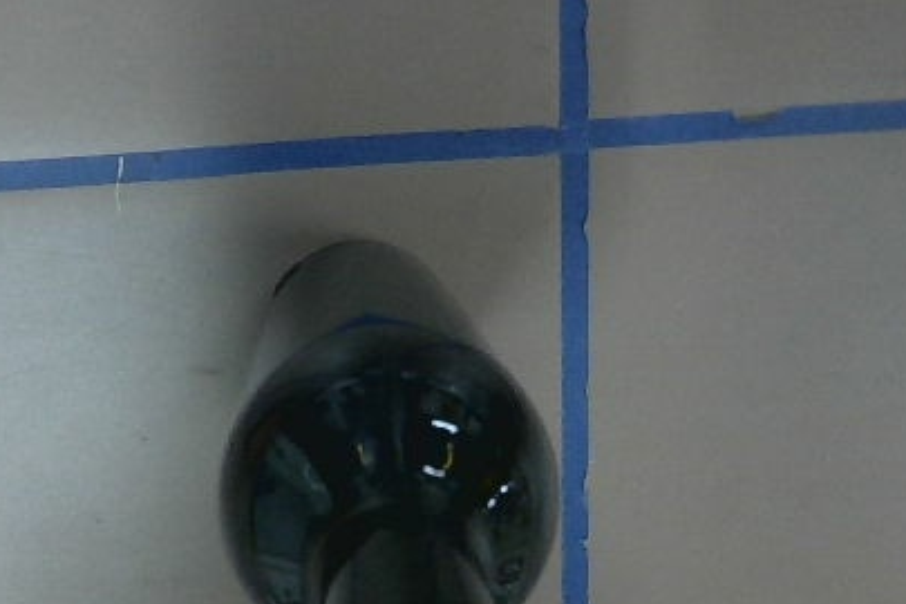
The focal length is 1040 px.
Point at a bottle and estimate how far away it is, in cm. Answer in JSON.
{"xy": [390, 479], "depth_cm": 19.3}
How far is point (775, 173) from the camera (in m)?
0.36
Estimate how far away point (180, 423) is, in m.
0.37
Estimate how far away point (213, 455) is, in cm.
37.4
